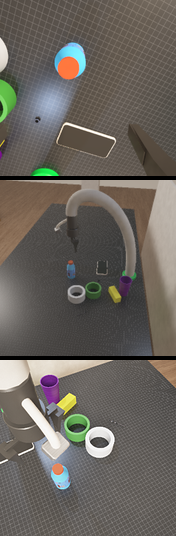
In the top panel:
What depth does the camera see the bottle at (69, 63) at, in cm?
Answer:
20.4 cm
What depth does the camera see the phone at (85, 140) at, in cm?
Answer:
39.3 cm
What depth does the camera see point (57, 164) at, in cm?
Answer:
43.1 cm
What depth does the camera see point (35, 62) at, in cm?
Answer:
32.0 cm
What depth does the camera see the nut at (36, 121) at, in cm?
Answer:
37.1 cm
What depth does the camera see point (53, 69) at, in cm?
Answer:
32.8 cm
